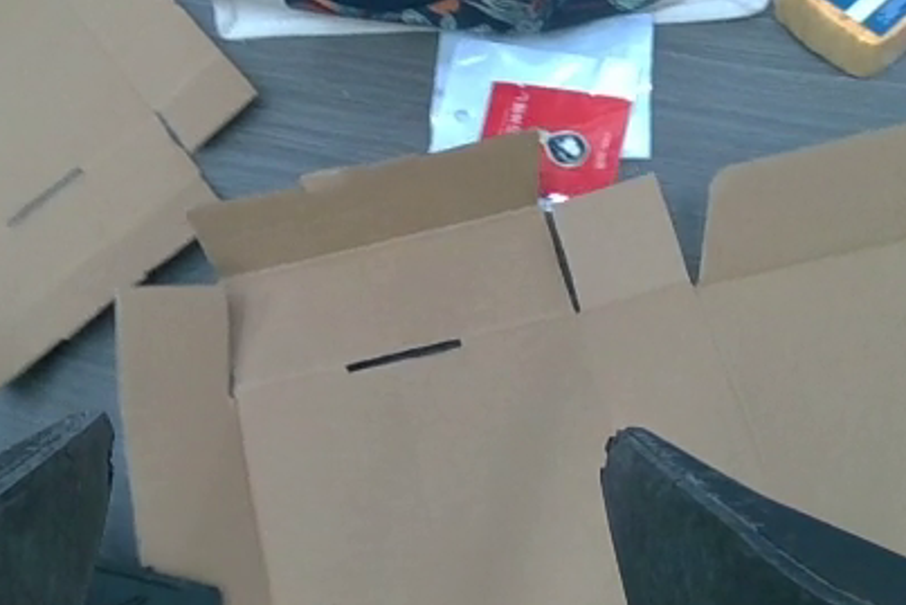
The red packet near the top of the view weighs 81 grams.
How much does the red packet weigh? 81 grams
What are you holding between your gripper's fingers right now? Nothing that can be seen
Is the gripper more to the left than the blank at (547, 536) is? yes
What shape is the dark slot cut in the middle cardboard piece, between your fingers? A long, thin rectangle
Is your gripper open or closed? Open
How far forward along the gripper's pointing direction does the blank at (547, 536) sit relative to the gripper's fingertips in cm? 11 cm
